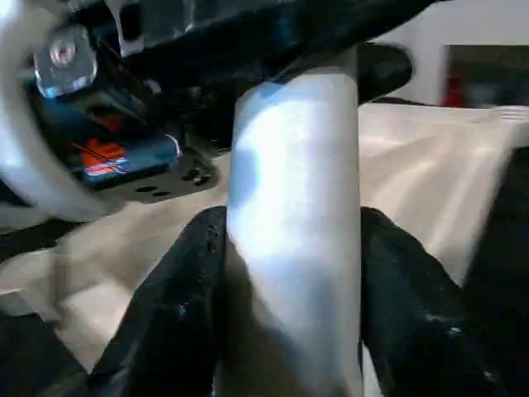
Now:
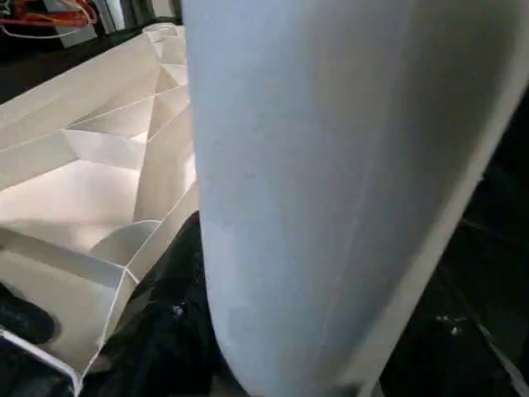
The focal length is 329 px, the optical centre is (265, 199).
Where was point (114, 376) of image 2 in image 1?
moved
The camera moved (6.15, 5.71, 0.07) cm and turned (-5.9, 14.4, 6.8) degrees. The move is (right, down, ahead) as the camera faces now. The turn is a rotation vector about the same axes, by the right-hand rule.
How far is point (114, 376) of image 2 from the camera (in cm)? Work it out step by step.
Same point in image 1: it moved, so can't triangulate
Depth by eye ≈ 5.1 cm
